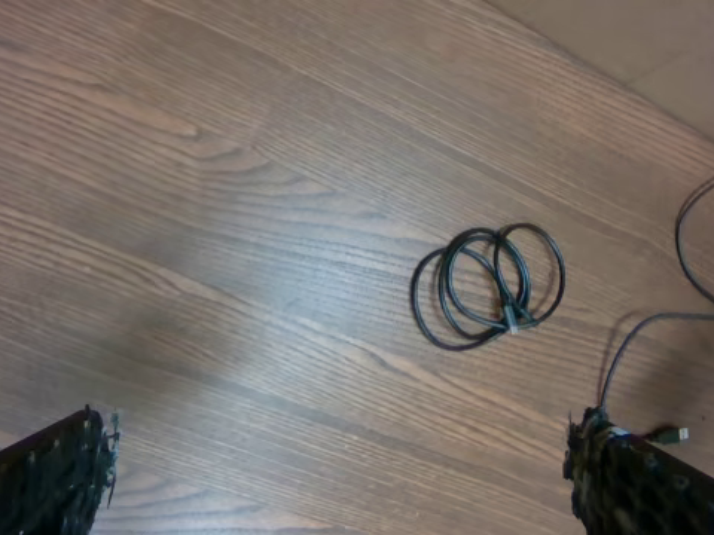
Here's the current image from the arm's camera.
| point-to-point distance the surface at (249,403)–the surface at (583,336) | 13.9 inches |
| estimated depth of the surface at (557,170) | 20.5 inches |
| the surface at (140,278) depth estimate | 15.6 inches |
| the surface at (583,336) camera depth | 20.4 inches |
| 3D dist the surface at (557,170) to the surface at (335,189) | 9.7 inches |
